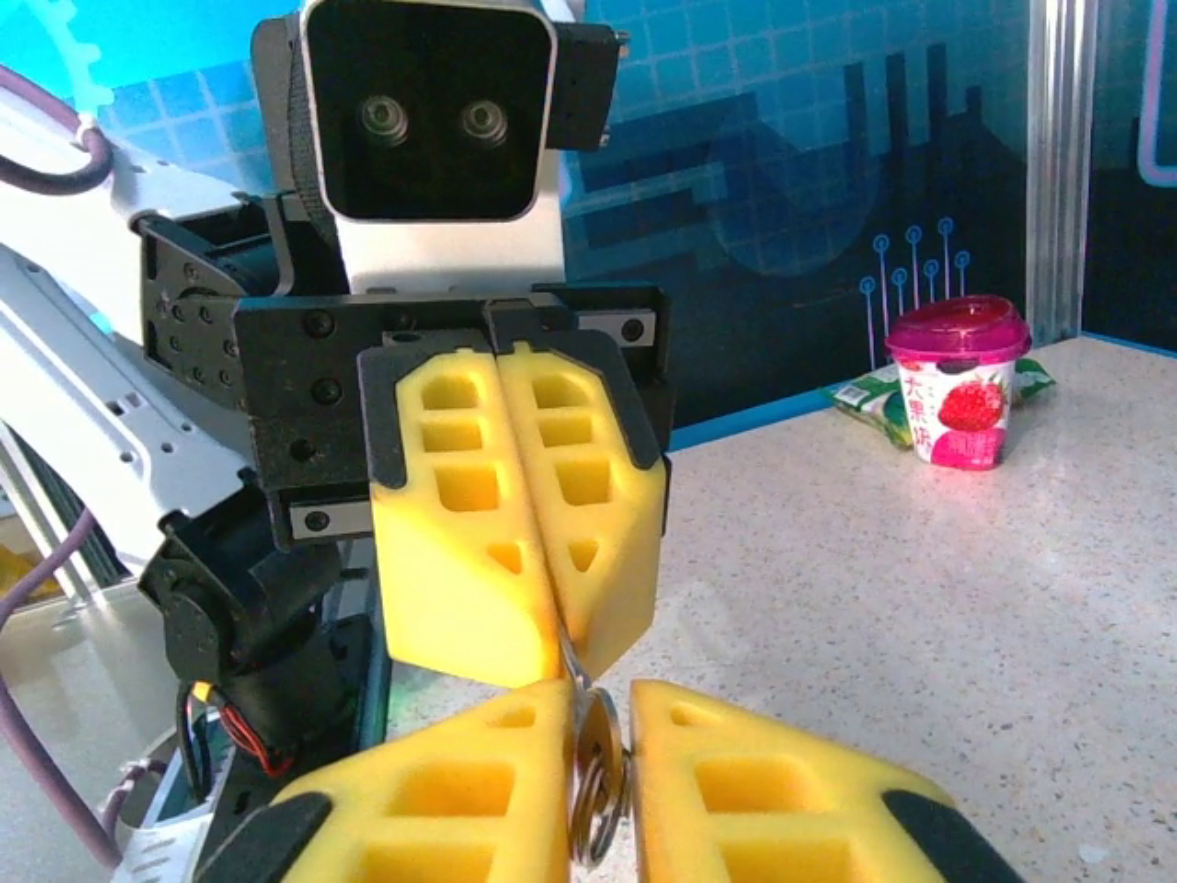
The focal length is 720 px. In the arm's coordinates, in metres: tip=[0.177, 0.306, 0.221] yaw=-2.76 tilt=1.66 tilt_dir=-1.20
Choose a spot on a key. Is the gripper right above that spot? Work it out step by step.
Key: pixel (593, 764)
Where the gripper would land: (601, 716)
Error right in the image: about -0.002 m
Error up in the image: about -0.007 m
Image right, in the arm's axes = (cos(yaw), sin(yaw)) = (cos(-2.76), sin(-2.76)) = (-0.928, -0.372)
Image up, in the arm's axes = (-sin(yaw), cos(yaw)) = (0.372, -0.928)
Move = error right * image right + error up * image up = -0.002 * (-0.928, -0.372) + (-0.007) * (0.372, -0.928) = (-0.001, 0.007) m
Target = tip + move = (0.177, 0.306) + (-0.001, 0.007) = (0.176, 0.313) m
Distance to move = sqrt((-0.001)^2 + 0.007^2) = 0.007 m
Lined up (within 0.02 m)? 0.007 < 0.02, so yes
